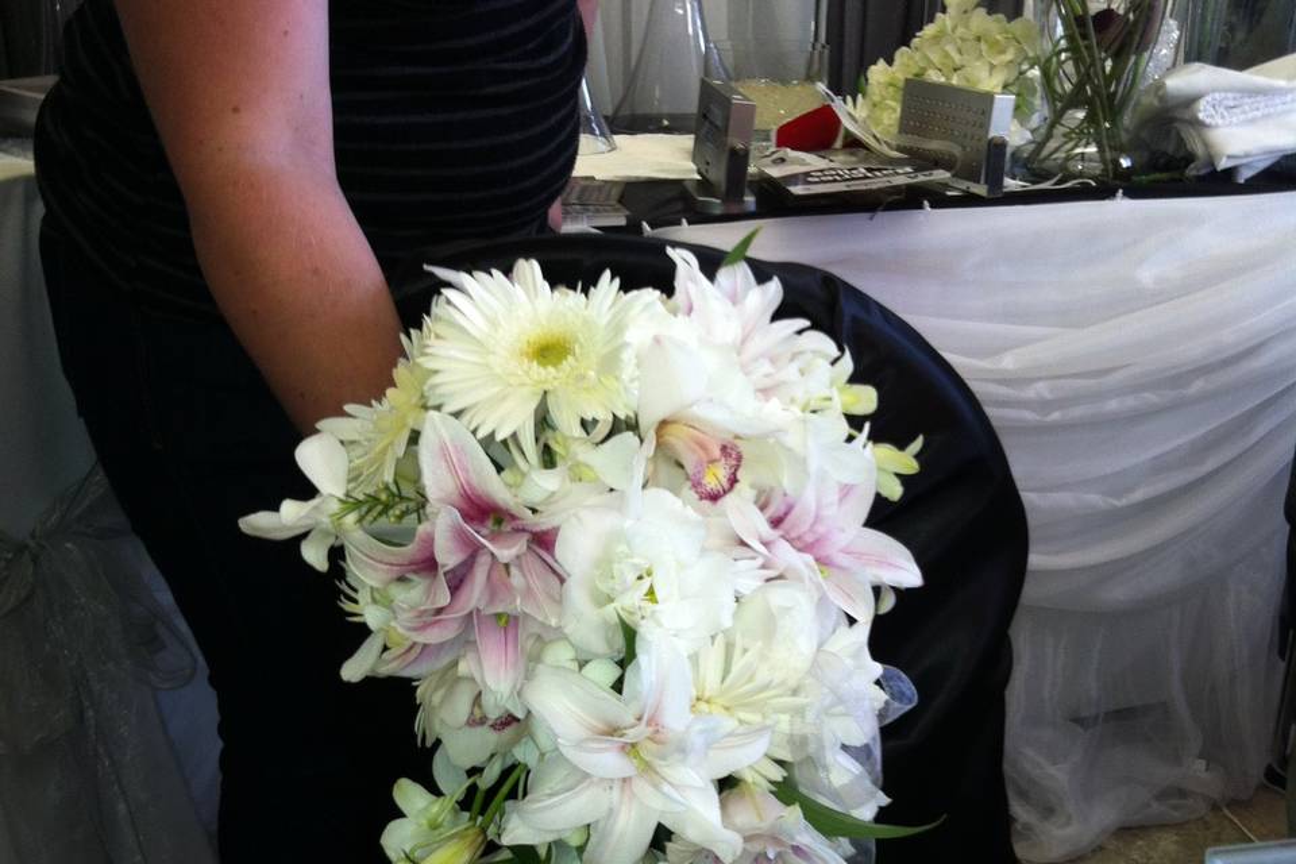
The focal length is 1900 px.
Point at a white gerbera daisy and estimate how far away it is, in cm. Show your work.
Location: (531, 353)
Edges: (425, 350), (633, 358)
Span in the image = sqrt((633 - 425)^2 + (358 - 350)^2) = 208 px
True span ≈ 10.6 cm
Depth = focal length * true span / span in the image = 1900 * 10.6 / 208 = 96.8 cm
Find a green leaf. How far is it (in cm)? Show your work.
Location: (841, 820)
Edges: (774, 795), (930, 829)
Span in the image = sqrt((930 - 774)^2 + (829 - 795)^2) = 160 px
True span ≈ 8.4 cm
Depth = focal length * true span / span in the image = 1900 * 8.4 / 160 = 99.8 cm
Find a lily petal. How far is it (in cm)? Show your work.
Location: (574, 705)
Edges: (525, 685), (631, 726)
Span in the image = sqrt((631 - 525)^2 + (726 - 685)^2) = 114 px
True span ≈ 5.5 cm
Depth = focal length * true span / span in the image = 1900 * 5.5 / 114 = 91.7 cm
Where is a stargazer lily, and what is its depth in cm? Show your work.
Location: (466, 560)
Edges: (439, 412), (498, 698)
Span in the image = sqrt((498 - 439)^2 + (698 - 412)^2) = 292 px
True span ≈ 14.6 cm
Depth = focal length * true span / span in the image = 1900 * 14.6 / 292 = 95.0 cm
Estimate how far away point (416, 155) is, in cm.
147.3
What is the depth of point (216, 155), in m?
1.15
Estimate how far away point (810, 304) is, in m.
1.27
